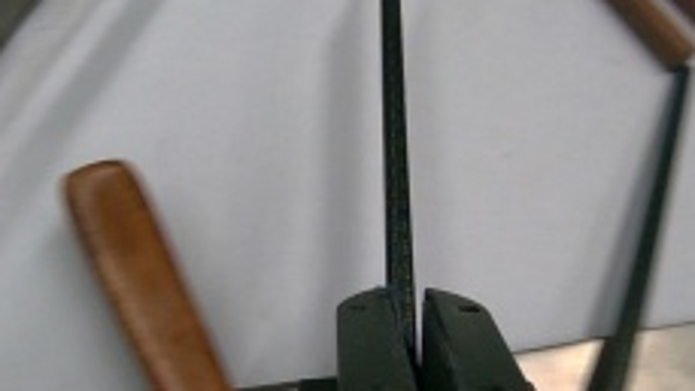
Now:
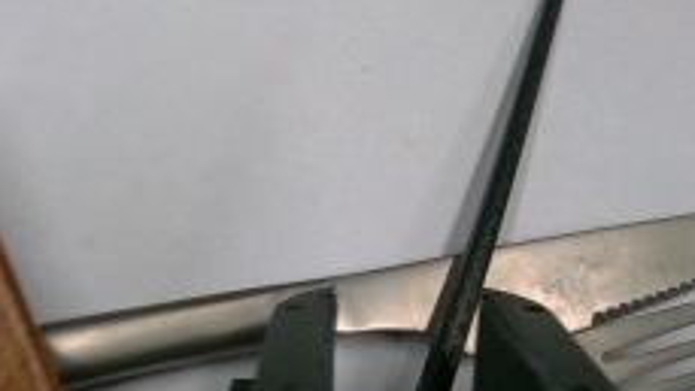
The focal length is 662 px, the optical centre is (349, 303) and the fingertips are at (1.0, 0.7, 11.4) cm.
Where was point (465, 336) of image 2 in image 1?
out of view
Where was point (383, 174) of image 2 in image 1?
[527, 257]
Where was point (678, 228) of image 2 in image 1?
out of view
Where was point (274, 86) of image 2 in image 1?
[423, 171]
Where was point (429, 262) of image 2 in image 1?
[572, 343]
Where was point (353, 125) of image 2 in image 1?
[497, 210]
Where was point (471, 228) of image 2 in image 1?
[614, 312]
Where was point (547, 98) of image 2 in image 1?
[680, 186]
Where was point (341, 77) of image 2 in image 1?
[484, 163]
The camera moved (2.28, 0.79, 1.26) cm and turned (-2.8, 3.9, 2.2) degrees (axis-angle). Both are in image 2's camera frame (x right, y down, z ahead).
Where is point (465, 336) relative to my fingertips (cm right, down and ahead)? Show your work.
In image 1: out of view, so can't triangulate
Estimated depth ≈ 11.5 cm
Right of the camera = (x - centre x) × depth / focal length = (465 - 349) × 11.5 / 662 = 2.0 cm
Down from the camera = (y - centre y) × depth / focal length = (336 - 303) × 11.5 / 662 = 0.6 cm
Offset = (right, down, depth) - fingertips = (2.0, 0.6, 11.5) - (1.0, 0.7, 11.4) = (1.0, -0.1, 0.1) cm
Would the fingertips close on that exact spot? yes
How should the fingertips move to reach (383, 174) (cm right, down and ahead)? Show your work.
In image 1: (527, 257)
Lens distortion: small
With the camera's turn undone = (527, 257) rotated by (2.8, -3.9, -2.2) degrees = (478, 219)
Disparity in x = 478 - 383 = 95 px
Pixels from centre = 478 - 349 = 129 px
Depth = (focal length × move right - pixels from centre × move ahead) / disparity = (662 × 2.28 - 129 × 1.26) / 95 = (1509.36 - 162.54) / 95 = 1346.82 / 95 = 14.2 cm
Right of the camera = (x - centre x) × depth / focal length = (383 - 349) × 14.2 / 662 = 0.7 cm
Down from the camera = (y - centre y) × depth / focal length = (174 - 303) × 14.2 / 662 = -2.8 cm
Offset = (right, down, depth) - fingertips = (0.7, -2.8, 14.2) - (1.0, 0.7, 11.4) = (-0.3, -3.5, 2.8) cm
Would the fingertips close on that exact spot? no
